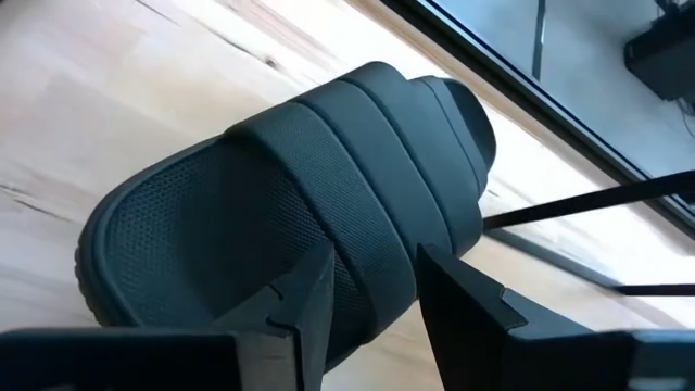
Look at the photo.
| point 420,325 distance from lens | 9.0 in. |
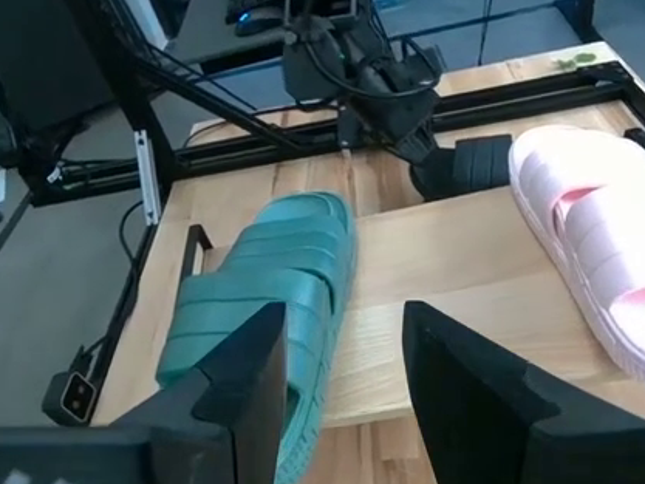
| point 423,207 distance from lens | 19.0 in. |
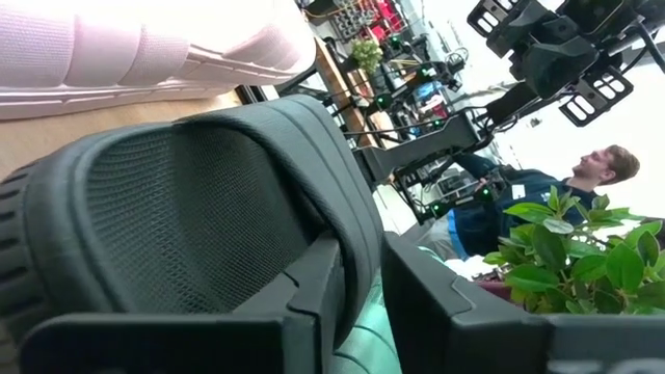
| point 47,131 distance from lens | 5.3 in. |
